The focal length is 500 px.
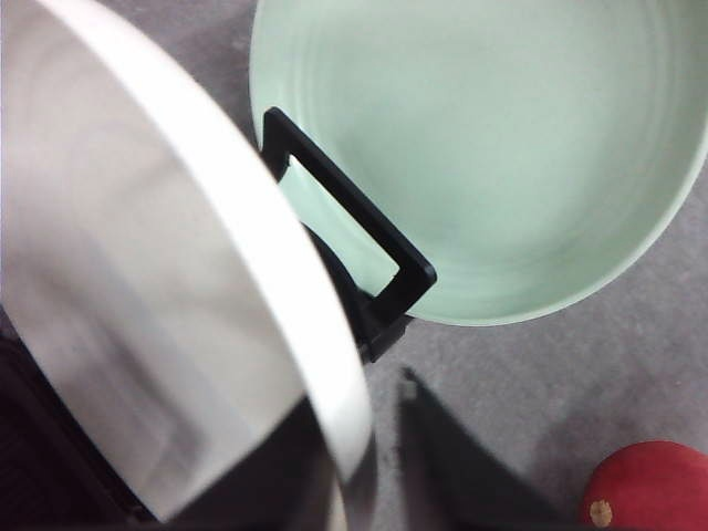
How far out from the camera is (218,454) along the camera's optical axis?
186 mm

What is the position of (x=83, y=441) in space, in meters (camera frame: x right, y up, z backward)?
(-0.123, -0.077, -0.219)

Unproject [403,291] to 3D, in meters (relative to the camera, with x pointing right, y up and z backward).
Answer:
(0.016, -0.013, -0.234)

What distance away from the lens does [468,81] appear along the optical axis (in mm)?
224

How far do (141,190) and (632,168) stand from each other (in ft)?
0.565

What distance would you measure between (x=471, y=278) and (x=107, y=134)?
0.541 ft

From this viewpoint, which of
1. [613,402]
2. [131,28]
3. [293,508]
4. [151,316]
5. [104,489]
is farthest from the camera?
[613,402]

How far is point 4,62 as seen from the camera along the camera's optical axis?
0.146 meters

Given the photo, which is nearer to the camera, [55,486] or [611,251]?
[611,251]

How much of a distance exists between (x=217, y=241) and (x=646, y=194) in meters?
0.154

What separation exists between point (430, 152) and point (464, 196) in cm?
2.7

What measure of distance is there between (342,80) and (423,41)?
0.047 meters

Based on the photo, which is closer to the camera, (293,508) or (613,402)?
(293,508)

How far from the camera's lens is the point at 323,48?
25.3 centimetres

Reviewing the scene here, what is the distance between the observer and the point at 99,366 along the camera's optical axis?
0.717 feet

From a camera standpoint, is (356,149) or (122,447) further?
(356,149)

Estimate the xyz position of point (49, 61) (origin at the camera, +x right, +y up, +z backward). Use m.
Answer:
(-0.085, 0.054, -0.134)

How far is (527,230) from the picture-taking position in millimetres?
225

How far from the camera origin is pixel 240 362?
0.160 metres

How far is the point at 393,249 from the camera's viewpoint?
0.219 m

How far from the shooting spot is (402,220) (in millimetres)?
258

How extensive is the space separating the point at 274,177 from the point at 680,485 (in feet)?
0.762

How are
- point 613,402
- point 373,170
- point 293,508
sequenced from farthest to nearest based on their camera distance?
point 613,402
point 373,170
point 293,508
